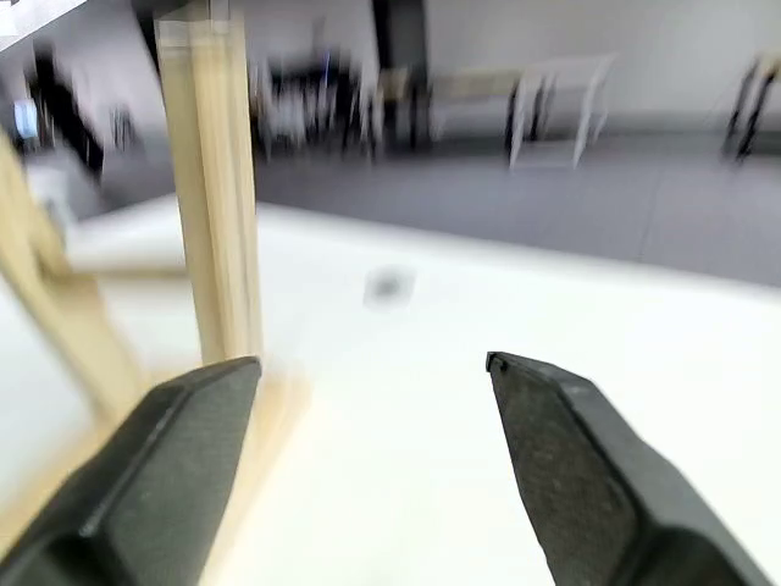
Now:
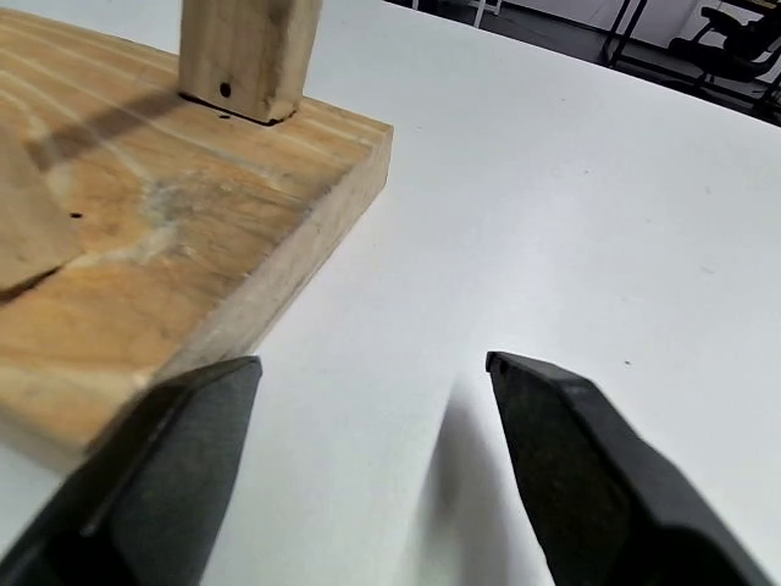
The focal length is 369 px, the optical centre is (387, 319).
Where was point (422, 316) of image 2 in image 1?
out of view
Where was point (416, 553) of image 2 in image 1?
out of view
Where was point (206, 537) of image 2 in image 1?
on the gripper
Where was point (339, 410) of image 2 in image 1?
out of view
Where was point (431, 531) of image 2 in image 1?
out of view
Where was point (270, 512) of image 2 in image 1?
out of view
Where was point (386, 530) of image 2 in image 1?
out of view
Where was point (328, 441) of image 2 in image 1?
out of view
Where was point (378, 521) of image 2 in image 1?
out of view
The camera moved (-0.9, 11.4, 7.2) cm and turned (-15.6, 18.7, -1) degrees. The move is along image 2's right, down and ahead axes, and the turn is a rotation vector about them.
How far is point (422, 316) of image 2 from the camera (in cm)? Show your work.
Same point in image 1: out of view, so can't triangulate
Depth ≈ 13.0 cm
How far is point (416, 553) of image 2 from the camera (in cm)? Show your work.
Same point in image 1: out of view, so can't triangulate
Depth ≈ 8.7 cm
